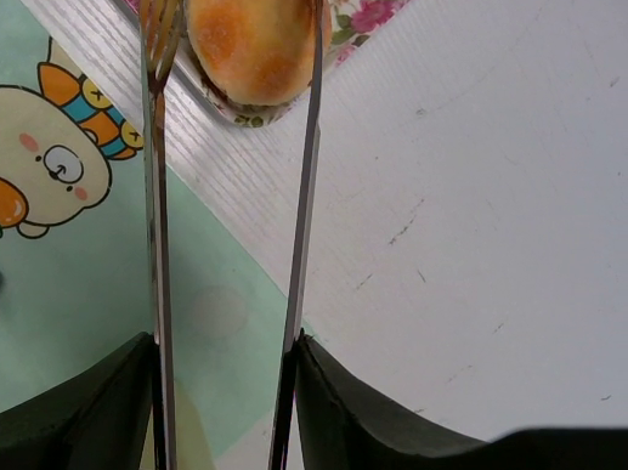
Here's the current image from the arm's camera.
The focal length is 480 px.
1. I need the split orange bun at <250, 37> at the tray at <358, 12>. Do I move it left or right in the picture?
right
2. Picture the gripper moving 5 cm forward the way it points: would its fingertips end up short of the split orange bun at <250, 37>?
yes
